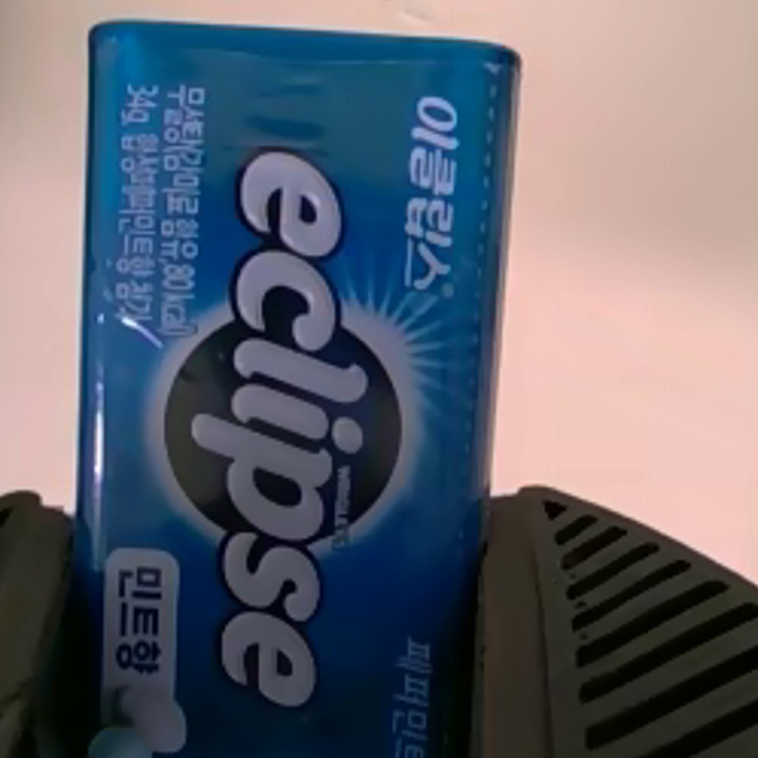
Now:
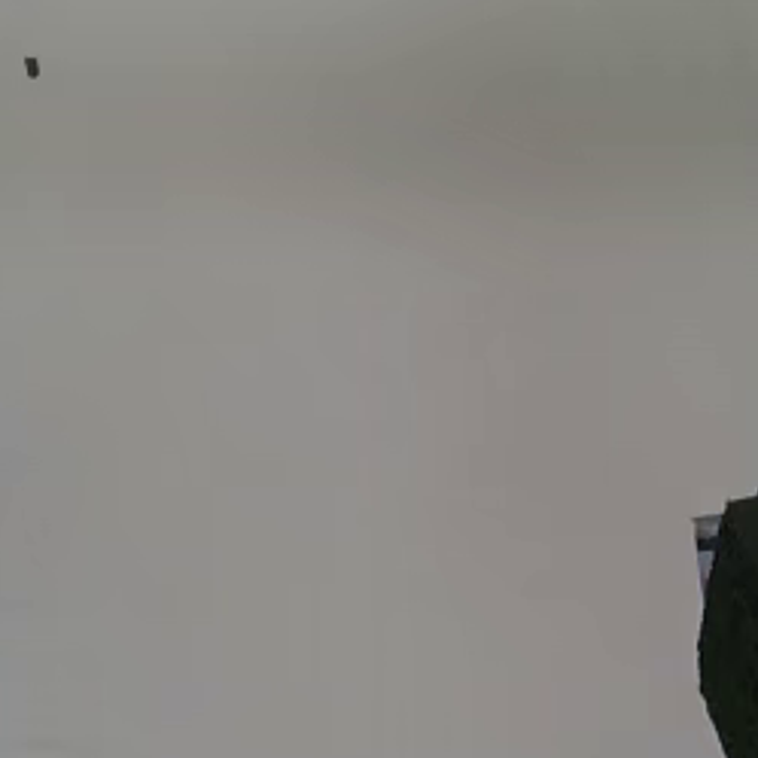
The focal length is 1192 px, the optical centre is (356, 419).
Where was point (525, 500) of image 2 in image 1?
out of view
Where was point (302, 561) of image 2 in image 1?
hidden
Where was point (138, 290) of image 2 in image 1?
hidden
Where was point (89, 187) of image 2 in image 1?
hidden
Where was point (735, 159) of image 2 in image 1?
out of view
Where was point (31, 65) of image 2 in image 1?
out of view
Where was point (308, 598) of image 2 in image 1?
hidden
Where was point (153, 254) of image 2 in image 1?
hidden
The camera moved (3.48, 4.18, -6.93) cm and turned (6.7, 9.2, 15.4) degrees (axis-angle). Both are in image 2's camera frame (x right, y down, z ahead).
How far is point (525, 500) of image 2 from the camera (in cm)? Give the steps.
In image 1: out of view, so can't triangulate
Depth ≈ 35.6 cm
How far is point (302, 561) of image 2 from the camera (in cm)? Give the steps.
In image 1: hidden, so can't triangulate
Depth ≈ 34.0 cm
